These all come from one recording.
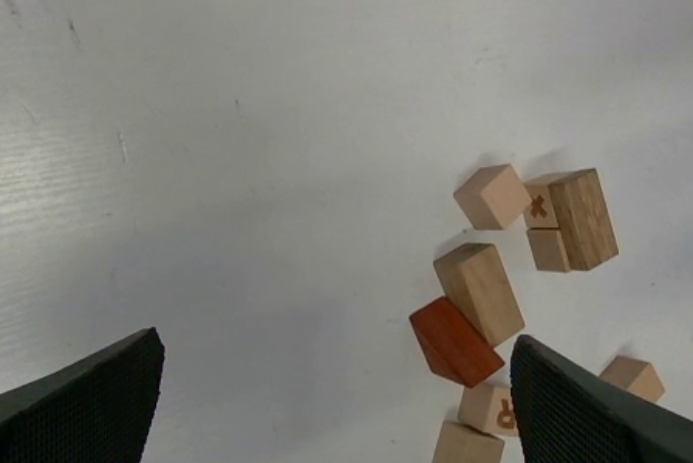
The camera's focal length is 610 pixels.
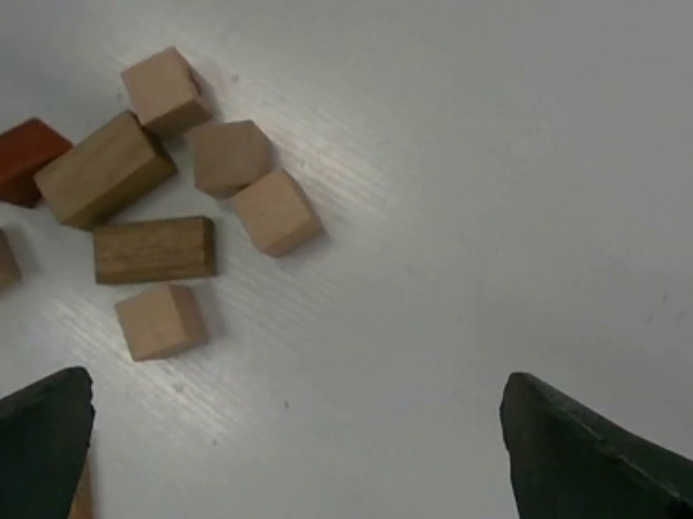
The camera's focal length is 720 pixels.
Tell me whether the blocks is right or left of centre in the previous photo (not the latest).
right
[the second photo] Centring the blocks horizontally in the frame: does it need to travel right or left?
right
